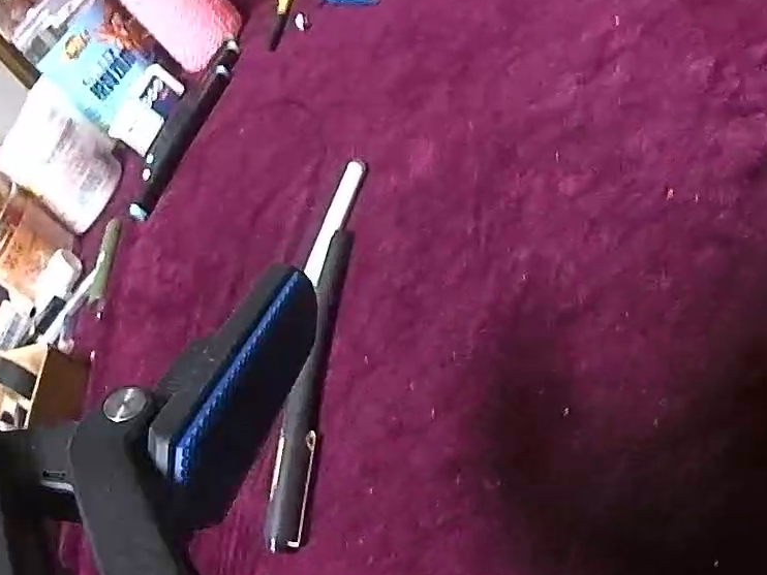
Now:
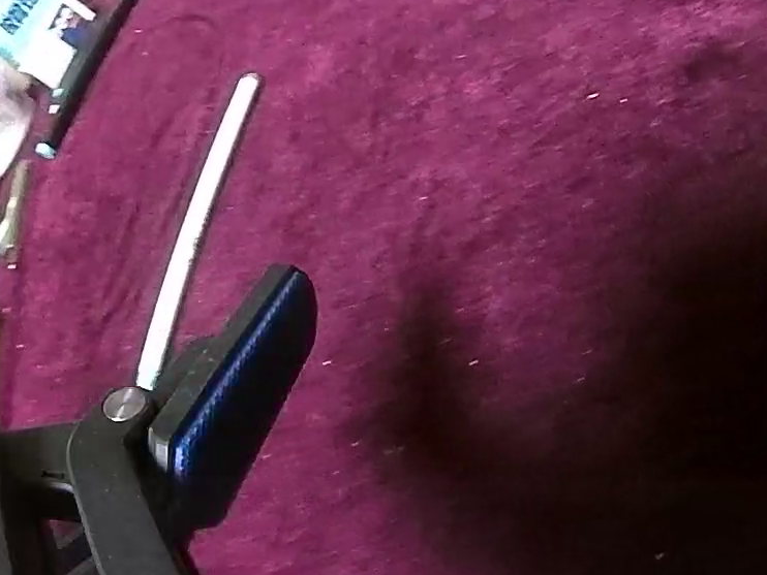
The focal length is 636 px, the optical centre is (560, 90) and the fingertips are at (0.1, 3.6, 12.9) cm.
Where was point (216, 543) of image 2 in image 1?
[315, 566]
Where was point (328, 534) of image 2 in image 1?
[423, 557]
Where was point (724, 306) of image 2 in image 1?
out of view
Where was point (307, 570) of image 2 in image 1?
out of view
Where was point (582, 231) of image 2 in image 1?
[660, 306]
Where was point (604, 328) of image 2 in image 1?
[676, 385]
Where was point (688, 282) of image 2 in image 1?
[746, 347]
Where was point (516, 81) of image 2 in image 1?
[604, 179]
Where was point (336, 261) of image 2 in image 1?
[444, 327]
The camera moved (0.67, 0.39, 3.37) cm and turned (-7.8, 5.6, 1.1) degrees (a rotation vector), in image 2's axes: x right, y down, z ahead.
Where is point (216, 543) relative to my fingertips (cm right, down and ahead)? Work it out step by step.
Same point in image 1: (315, 566)
Lens distortion: large, but it mostly cancels out here
With the camera's turn undone = (315, 566) rotated by (7.8, -5.6, -1.1) degrees = (274, 463)
Shift in y = 463 − 543 = -80 px
Pixels from centre = 463 − 90 = 373 px
Depth = (focal length × move down − pixels from centre × move ahead) ÷ shift = (636 × 0.39 − 373 × 3.37) ÷ (-80) = (248.04 − 1257.01) ÷ (-80) = -1008.97 ÷ (-80) = 12.6 cm
Right of the camera ≈ -9.8 cm
Down from the camera ≈ 12.9 cm
From the fingertips = (right, down, depth) − fingertips = (-9.8, 12.9, 12.6) − (0.1, 3.6, 12.9) = (-9.9, 9.3, -0.3) cm
Between the fingers? no
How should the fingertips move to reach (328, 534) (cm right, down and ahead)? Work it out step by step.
Same point in image 1: (423, 557)
Lens distortion: too large to triangulate
Estimated depth ≈ 12.3 cm
Right of the camera ≈ -5.8 cm
Down from the camera ≈ 11.1 cm
From the fingertips = (right, down, depth) − fingertips = (-5.8, 11.1, 12.3) − (0.1, 3.6, 12.9) = (-5.9, 7.5, -0.6) cm
Between the fingers? no
